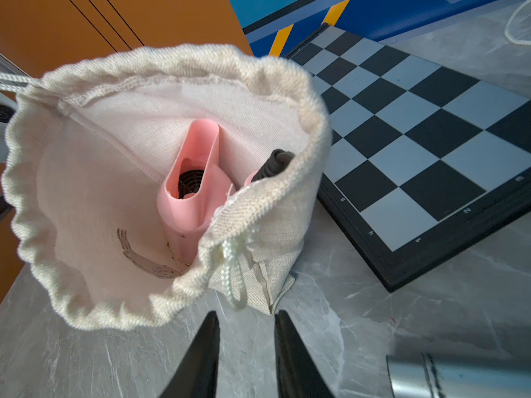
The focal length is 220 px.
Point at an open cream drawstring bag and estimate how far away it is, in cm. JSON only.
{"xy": [82, 276], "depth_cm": 10.9}
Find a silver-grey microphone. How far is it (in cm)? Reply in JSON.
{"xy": [470, 376], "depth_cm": 12.7}
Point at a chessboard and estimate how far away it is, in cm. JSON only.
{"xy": [435, 139], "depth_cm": 18.4}
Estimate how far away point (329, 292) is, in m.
0.204
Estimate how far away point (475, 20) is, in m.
0.261
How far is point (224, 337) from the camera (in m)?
0.231
